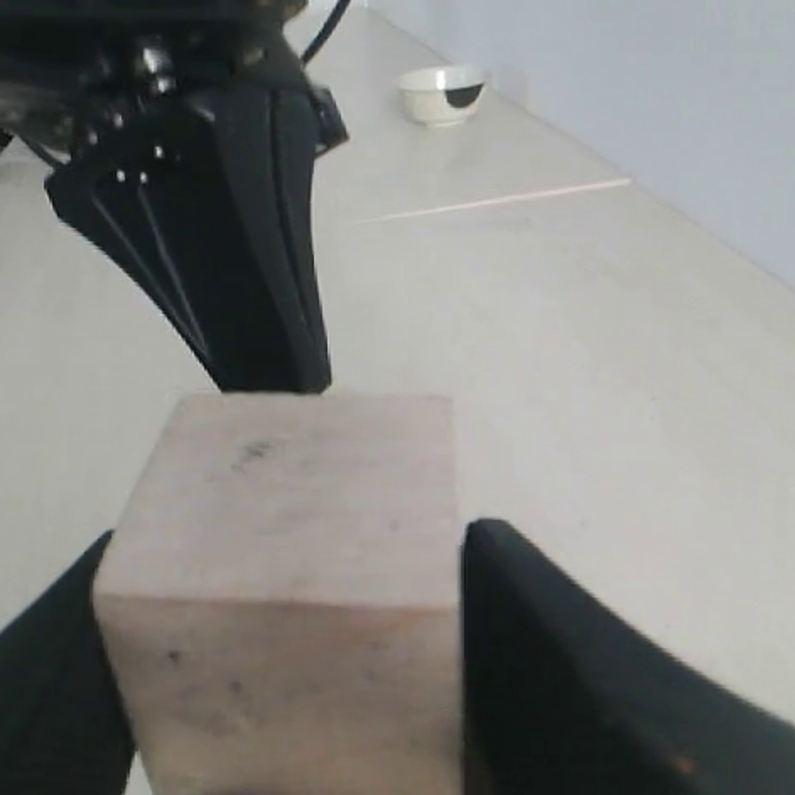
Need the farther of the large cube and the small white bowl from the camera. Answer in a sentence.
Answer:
It's the small white bowl.
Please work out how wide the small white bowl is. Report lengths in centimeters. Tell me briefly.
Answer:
Looks like 9.8 cm.
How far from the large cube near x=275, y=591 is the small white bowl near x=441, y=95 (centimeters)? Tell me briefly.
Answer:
Around 101.6 cm.
